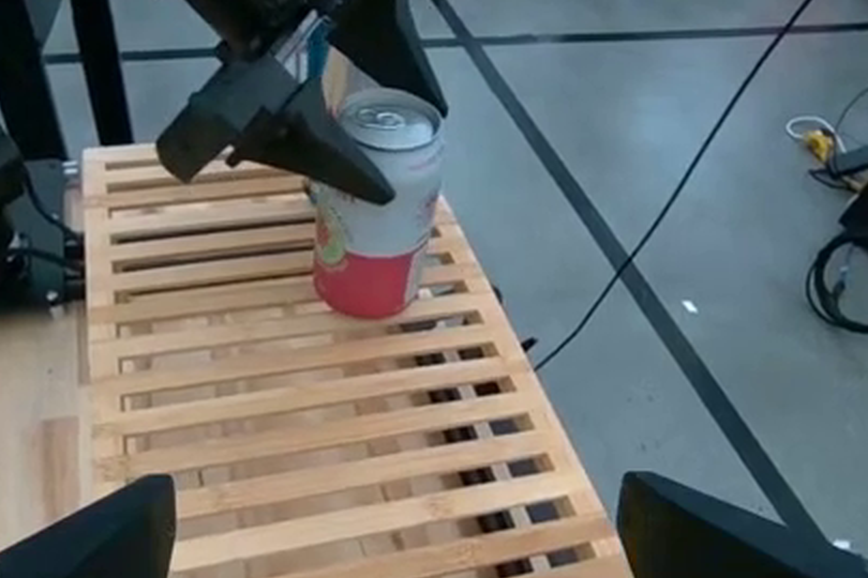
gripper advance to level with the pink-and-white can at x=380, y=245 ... 28.3 cm
